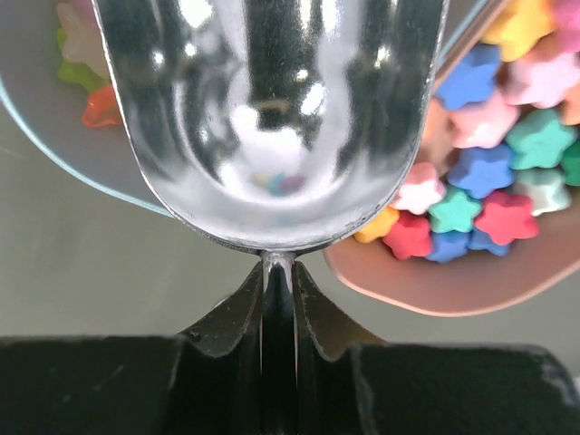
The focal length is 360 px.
Who's farther from the camera here, the point at <227, 336> or the point at <94, 104>?
The point at <94, 104>
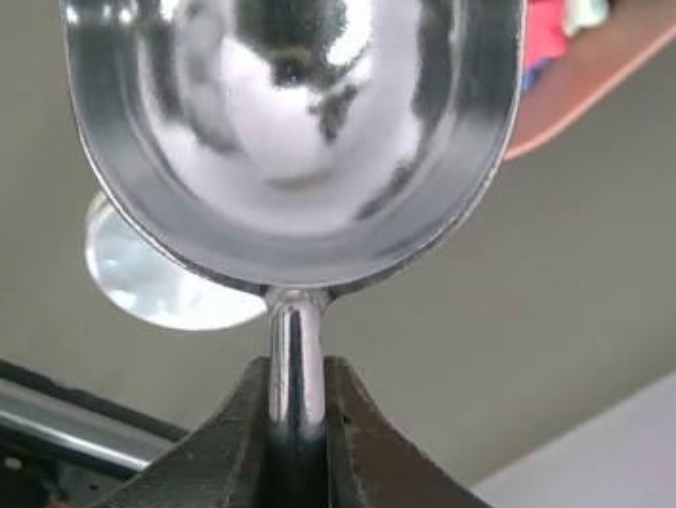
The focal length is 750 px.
Who's farther from the camera here, the point at <600, 62> or the point at <295, 407>?
The point at <600, 62>
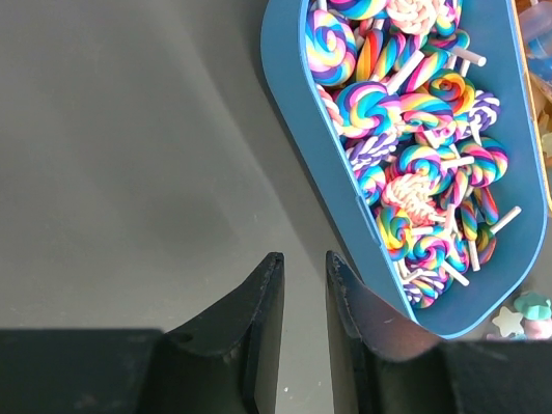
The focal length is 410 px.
Who's farther from the camera here, the point at <296, 409> or the point at <21, 212>?
The point at <296, 409>
